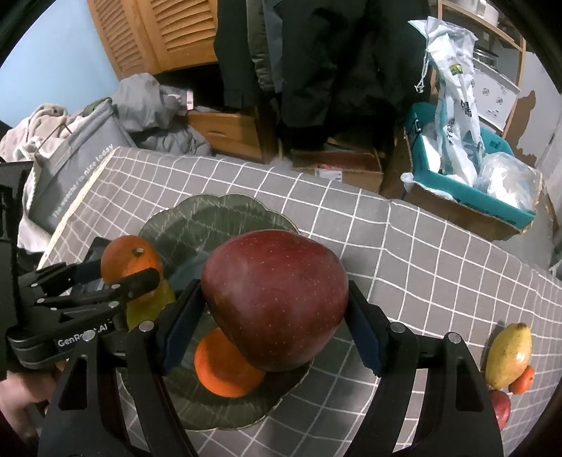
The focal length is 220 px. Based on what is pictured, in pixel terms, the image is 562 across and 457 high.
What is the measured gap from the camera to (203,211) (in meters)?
0.28

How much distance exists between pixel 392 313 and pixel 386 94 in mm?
428

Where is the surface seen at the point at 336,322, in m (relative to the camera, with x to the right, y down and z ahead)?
(0.027, 0.040, 0.081)

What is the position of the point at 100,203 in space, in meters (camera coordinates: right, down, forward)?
(-0.340, -0.049, 0.331)

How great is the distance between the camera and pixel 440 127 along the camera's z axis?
11.71 inches

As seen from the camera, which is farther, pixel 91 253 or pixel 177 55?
pixel 177 55

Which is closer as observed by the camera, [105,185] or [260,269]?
[260,269]

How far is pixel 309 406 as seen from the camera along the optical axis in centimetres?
13.8

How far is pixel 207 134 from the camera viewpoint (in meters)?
0.80

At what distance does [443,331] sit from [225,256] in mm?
242

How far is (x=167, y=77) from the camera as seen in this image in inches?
26.07

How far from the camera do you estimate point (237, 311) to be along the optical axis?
0.244 feet

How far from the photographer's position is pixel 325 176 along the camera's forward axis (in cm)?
57.3

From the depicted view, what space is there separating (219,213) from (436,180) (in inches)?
14.08

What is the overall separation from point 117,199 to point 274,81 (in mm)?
405

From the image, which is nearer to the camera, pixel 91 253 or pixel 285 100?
pixel 91 253

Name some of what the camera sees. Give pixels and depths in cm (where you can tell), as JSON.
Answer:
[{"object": "small tangerine", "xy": [522, 379]}, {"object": "small orange", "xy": [225, 368], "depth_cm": 13.6}, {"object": "teal crate", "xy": [490, 200]}, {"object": "dark red apple", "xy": [275, 298], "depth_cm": 7.1}, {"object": "yellow mango", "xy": [509, 353]}]

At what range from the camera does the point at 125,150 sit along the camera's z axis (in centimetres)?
37.4
